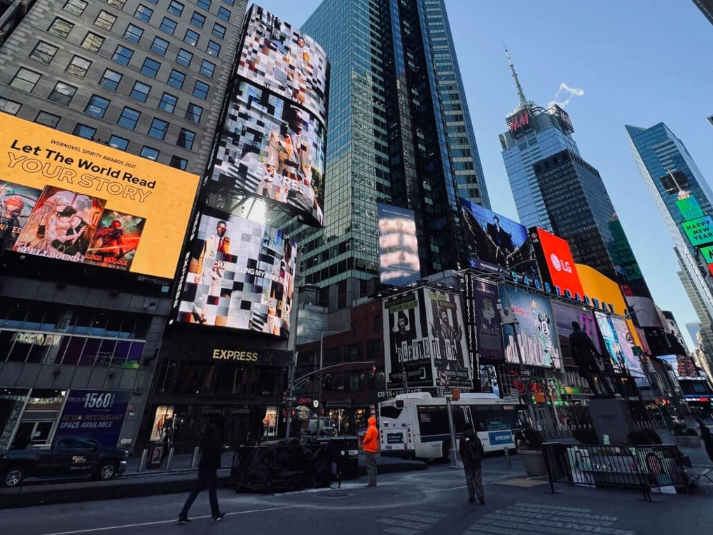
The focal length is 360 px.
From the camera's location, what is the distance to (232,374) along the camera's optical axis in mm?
31970

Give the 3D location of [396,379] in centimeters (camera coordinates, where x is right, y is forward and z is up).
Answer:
(492, 4357, -1369)

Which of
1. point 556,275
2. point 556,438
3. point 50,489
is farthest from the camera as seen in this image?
point 556,275

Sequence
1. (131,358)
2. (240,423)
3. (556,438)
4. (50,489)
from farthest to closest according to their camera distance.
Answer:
(556,438) → (240,423) → (131,358) → (50,489)

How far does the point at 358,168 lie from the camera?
78.0 metres

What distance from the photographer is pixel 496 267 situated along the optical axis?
55631mm

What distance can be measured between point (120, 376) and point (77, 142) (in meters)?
18.0

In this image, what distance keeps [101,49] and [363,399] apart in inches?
1896

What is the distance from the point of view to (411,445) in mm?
21231

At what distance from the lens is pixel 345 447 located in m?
14.5

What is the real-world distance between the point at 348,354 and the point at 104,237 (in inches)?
1441

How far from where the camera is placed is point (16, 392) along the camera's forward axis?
2257 centimetres

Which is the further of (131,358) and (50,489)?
(131,358)

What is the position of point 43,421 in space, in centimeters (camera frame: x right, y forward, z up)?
(-1995, 2280, -981)

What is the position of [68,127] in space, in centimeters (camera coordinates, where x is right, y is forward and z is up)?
(-2345, 2909, 1146)

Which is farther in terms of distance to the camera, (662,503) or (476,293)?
(476,293)

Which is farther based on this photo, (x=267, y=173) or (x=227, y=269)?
(x=267, y=173)

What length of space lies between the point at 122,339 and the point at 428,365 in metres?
29.7

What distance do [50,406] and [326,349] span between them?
3898cm

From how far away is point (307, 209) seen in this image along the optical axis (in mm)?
39165

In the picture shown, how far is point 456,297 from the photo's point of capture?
1843 inches

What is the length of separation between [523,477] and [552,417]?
43.5 metres

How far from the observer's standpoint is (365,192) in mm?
76658
